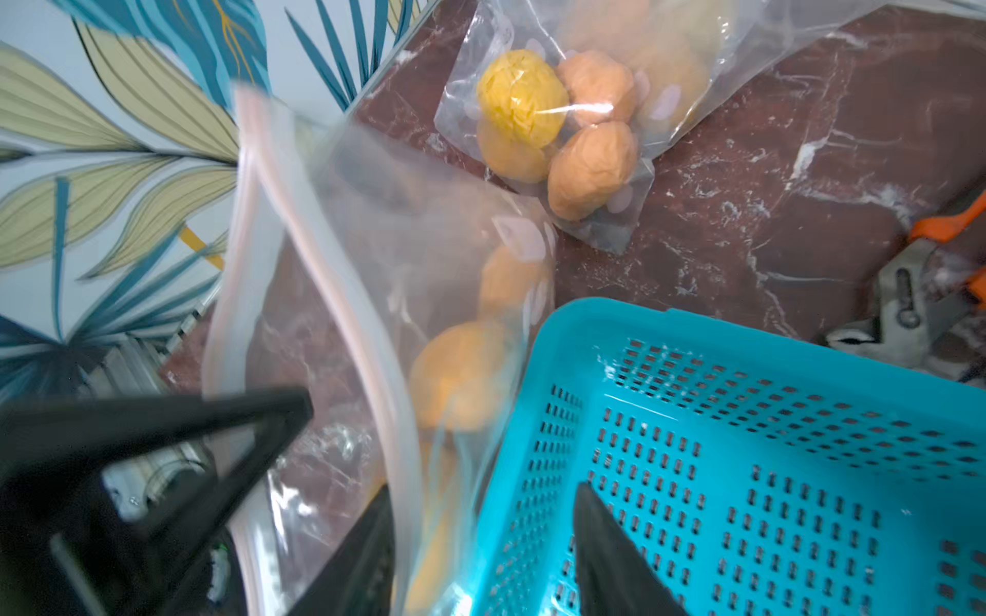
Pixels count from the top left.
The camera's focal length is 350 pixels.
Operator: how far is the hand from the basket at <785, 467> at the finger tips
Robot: approx 24.9 cm
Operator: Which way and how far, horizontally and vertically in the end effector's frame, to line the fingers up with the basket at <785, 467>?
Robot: right by 20.1 cm; down by 10.7 cm
